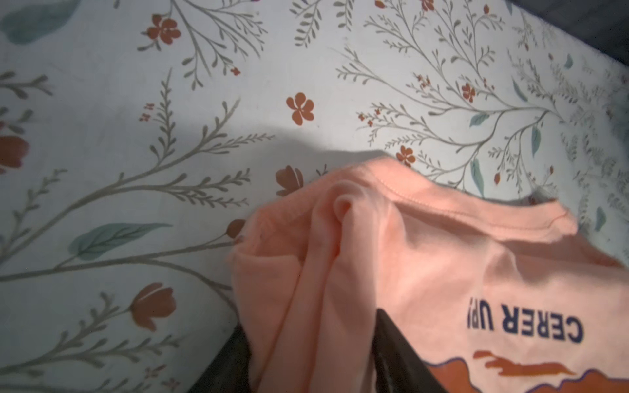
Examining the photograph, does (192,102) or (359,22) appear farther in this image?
(359,22)

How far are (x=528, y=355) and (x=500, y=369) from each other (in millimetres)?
24

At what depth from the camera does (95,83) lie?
90 millimetres

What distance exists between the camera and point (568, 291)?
5.62 inches

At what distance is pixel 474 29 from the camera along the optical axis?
193mm

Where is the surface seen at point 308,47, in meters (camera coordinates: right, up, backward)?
(-0.004, 0.081, -0.129)

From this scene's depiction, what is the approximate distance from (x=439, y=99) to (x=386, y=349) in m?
0.161

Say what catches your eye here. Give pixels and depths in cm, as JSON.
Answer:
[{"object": "peach cloth", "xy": [425, 272], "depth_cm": 10.7}]

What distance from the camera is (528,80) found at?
0.215m

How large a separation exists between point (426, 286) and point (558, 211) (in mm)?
171

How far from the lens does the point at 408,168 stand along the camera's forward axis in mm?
136

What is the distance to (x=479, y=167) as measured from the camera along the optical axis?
0.558ft

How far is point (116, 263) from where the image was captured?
85 millimetres

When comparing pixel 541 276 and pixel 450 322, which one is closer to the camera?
pixel 450 322

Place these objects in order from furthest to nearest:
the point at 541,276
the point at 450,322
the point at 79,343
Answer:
the point at 541,276, the point at 450,322, the point at 79,343

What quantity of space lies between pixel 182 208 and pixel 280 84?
7.7cm

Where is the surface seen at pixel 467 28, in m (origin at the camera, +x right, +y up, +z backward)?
(0.132, 0.136, -0.190)

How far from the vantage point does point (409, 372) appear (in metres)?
0.063
